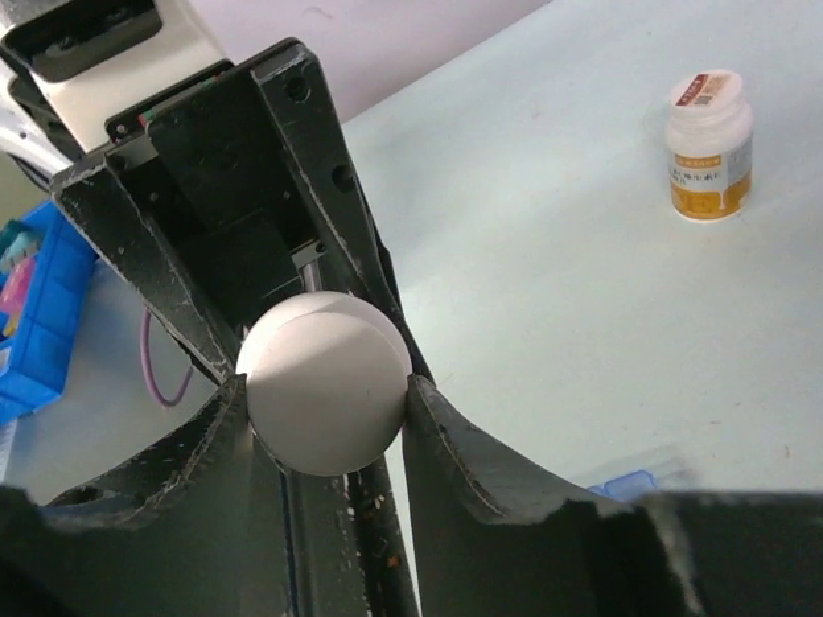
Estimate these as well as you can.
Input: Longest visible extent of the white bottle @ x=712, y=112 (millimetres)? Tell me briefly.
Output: Based on the photo, the length of the white bottle @ x=712, y=112 is estimated at 106 millimeters.
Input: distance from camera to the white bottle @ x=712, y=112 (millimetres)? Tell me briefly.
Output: The z-distance from the camera to the white bottle @ x=712, y=112 is 349 millimeters.
